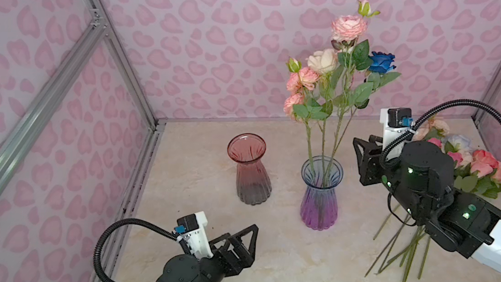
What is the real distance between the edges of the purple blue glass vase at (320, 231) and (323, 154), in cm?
23.7
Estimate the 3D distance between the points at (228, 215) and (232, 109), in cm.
41.7
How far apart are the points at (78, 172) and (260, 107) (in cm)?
59.2
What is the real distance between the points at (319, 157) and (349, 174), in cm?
26.0
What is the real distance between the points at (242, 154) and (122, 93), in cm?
49.4
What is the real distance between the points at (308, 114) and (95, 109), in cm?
62.4
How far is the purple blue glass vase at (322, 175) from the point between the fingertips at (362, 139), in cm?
20.8
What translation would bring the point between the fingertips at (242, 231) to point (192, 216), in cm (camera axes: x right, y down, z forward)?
-8.3, -4.8, -8.4
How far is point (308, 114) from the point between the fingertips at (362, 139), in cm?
13.9
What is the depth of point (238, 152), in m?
0.899
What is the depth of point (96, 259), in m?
0.520
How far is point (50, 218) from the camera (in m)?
0.781
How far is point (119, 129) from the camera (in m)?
1.079
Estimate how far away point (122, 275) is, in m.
0.896
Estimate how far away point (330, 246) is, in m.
0.930
